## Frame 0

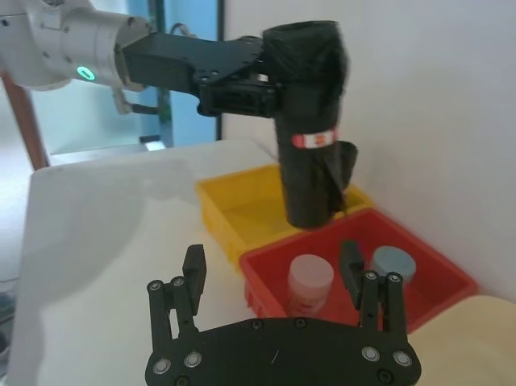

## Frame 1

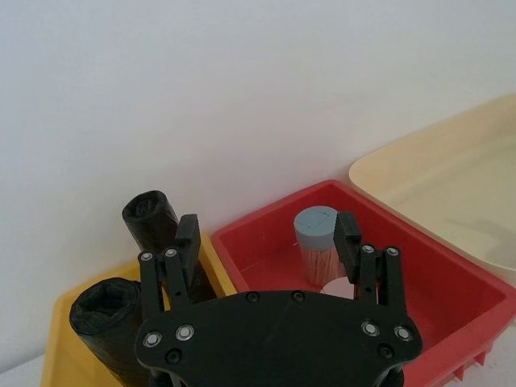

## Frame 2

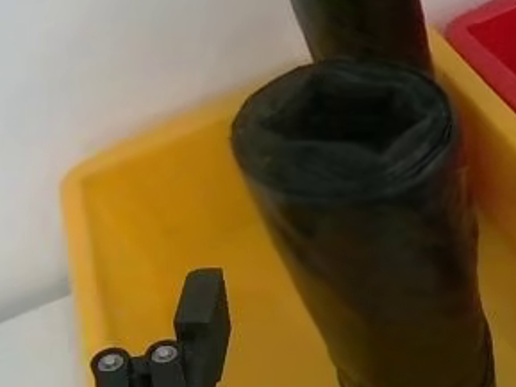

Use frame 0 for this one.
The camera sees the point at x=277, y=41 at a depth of nineteen centimetres.
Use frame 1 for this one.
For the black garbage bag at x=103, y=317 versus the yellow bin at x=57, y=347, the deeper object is the yellow bin.
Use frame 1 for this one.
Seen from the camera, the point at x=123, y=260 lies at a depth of thirty-nine centimetres.
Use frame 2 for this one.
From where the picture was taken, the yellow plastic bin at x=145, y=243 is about thirty-six centimetres away.
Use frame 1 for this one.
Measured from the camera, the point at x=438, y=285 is thirty centimetres away.
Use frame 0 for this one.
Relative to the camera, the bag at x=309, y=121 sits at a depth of twenty-two centimetres.
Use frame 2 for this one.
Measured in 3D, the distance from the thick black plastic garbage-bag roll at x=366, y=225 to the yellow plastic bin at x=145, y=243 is twenty-three centimetres.
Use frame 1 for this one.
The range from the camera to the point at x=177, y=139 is thirty-four centimetres.
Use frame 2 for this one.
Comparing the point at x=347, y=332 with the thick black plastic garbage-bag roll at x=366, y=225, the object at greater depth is the point at x=347, y=332.
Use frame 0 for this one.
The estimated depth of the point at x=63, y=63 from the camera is twenty-five centimetres.
